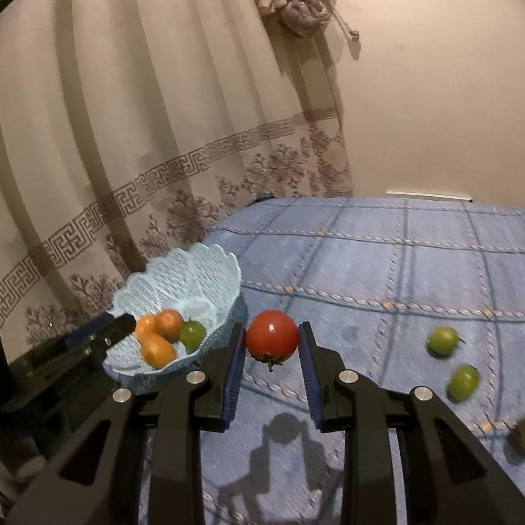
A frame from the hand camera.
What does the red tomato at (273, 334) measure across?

2.5cm.

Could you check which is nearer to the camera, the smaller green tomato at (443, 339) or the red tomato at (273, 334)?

The red tomato.

